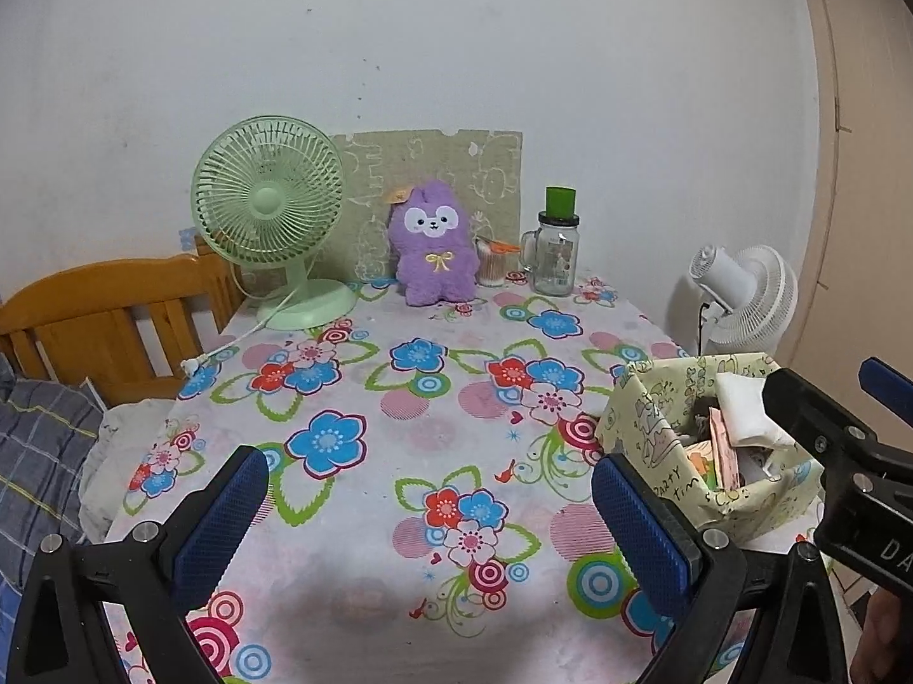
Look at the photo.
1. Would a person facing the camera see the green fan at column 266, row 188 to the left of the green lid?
No
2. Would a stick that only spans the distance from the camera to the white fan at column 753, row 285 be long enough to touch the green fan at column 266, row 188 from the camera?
Yes
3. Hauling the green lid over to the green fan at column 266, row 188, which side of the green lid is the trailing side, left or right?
Right
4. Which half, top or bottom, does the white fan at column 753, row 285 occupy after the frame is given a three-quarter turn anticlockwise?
Bottom
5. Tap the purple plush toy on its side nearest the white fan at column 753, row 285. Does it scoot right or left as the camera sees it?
Left
